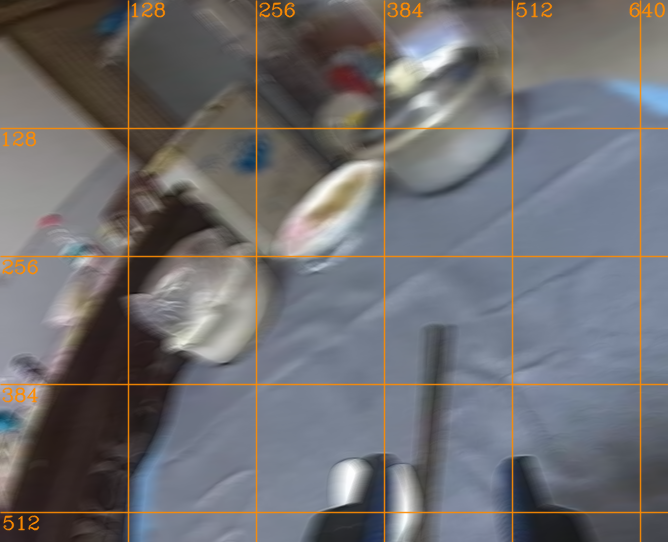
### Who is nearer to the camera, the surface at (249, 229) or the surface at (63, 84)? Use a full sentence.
Of the two, the surface at (249, 229) and the surface at (63, 84), the one nearest the camera is the surface at (249, 229).

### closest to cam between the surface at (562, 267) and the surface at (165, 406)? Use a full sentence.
Of the surface at (165, 406) and the surface at (562, 267), the one nearer the lens is the surface at (562, 267).

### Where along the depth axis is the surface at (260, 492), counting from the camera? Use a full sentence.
The distance between the camera and the surface at (260, 492) comes out to 17.1 in.

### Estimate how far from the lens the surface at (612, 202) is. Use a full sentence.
The surface at (612, 202) has a depth from the camera of 13.6 in.

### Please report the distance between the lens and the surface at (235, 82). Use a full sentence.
The scene depth at the surface at (235, 82) is 103.4 in.

